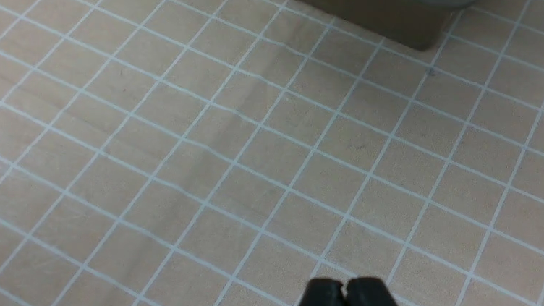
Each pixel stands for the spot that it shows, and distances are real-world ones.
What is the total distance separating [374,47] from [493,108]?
0.11 metres

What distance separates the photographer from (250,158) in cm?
50.5

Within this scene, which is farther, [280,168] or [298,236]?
[280,168]

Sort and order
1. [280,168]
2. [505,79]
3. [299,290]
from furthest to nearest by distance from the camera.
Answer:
[505,79], [280,168], [299,290]

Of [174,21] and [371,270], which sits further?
[174,21]

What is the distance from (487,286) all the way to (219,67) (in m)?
0.28

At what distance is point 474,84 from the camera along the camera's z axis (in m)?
0.53

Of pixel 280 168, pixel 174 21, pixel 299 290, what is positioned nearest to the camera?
pixel 299 290

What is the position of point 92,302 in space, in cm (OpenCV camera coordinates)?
(-11.9, 10.1, 45.2)

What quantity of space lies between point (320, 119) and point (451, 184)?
0.12 metres

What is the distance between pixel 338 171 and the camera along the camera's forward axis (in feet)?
1.63

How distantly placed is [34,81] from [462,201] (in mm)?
356

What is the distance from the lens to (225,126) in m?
0.52

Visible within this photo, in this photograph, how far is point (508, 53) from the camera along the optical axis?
547mm

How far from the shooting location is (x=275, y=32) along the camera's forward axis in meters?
0.57

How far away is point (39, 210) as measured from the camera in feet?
1.61

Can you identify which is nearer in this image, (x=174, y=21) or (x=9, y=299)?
(x=9, y=299)

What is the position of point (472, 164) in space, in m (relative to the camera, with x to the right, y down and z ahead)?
(0.154, 0.009, 0.493)

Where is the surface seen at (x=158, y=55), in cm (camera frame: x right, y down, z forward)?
(-9.6, -8.2, 56.4)

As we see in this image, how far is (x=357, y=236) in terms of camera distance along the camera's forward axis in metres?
0.47

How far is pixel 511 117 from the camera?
513 millimetres

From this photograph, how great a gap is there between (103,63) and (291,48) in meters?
0.16

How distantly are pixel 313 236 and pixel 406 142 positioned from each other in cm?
10.8
